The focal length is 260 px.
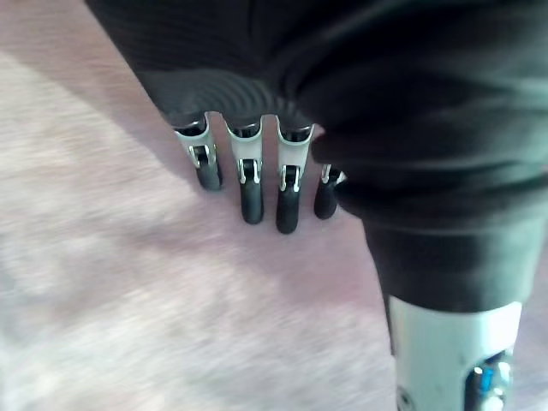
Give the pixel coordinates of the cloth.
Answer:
[129, 300]

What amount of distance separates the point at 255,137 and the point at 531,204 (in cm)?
10.8

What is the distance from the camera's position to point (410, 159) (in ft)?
0.160

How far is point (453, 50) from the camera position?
4.0cm

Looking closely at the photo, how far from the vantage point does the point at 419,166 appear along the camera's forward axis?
49 mm

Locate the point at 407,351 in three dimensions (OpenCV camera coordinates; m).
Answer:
(0.033, 0.036, 0.068)

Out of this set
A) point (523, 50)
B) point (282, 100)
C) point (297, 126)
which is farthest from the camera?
point (297, 126)

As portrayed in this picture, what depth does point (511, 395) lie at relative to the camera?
8.94 inches

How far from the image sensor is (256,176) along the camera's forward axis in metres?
0.150

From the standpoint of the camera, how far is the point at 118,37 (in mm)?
68

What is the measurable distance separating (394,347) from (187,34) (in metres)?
0.099

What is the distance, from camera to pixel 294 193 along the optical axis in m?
0.153

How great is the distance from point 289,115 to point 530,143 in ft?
0.256

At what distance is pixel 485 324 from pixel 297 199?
0.112 metres

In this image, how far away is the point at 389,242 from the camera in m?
0.061

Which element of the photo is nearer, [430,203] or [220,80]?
[430,203]

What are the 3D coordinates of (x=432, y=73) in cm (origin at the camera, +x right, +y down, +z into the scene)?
(2.5, -2.3, 4.2)
